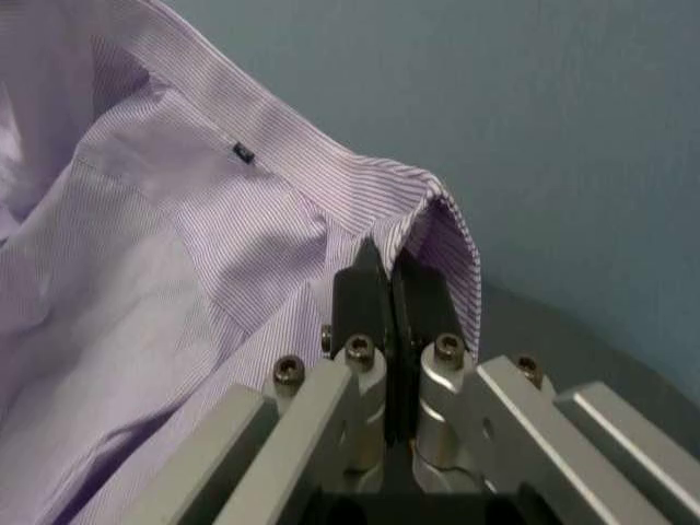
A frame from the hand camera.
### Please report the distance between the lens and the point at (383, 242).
Roughly 13.6 cm.

